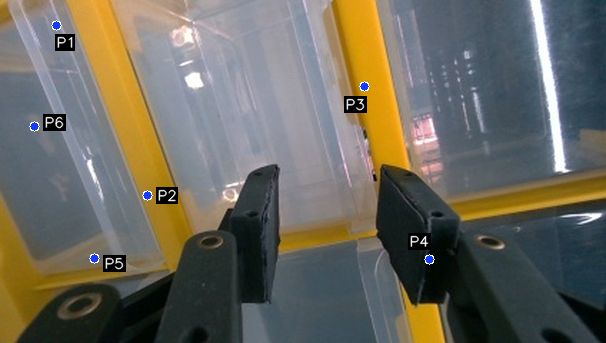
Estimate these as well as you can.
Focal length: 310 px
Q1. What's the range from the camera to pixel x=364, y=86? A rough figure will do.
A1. 10 centimeters

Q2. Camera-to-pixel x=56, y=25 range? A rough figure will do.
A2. 11 centimeters

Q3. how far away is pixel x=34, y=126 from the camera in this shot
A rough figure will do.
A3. 14 centimeters

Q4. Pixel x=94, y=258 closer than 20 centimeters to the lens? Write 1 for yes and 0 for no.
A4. 1

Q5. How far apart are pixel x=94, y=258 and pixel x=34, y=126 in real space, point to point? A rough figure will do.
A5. 7 centimeters

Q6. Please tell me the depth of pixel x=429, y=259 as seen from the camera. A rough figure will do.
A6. 7 centimeters

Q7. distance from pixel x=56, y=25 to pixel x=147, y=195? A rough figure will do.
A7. 7 centimeters

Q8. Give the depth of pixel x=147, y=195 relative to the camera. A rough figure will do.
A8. 11 centimeters

